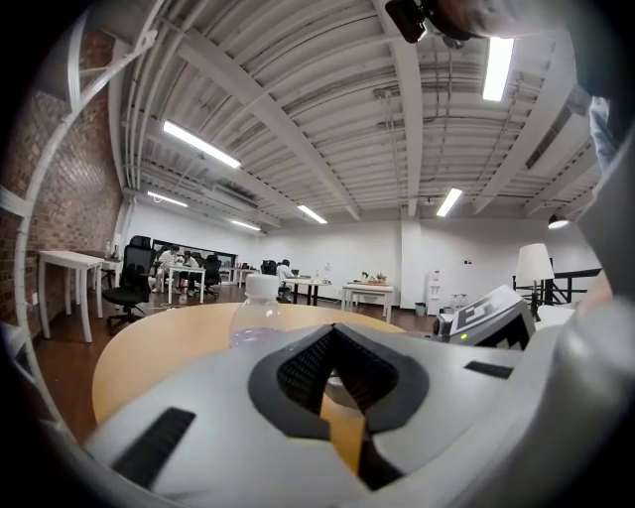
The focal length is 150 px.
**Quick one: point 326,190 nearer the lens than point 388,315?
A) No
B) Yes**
A

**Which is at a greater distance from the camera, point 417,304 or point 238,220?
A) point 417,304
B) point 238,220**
B

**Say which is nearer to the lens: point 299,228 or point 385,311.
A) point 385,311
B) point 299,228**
A

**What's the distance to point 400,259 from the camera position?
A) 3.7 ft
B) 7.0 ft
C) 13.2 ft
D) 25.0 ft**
C

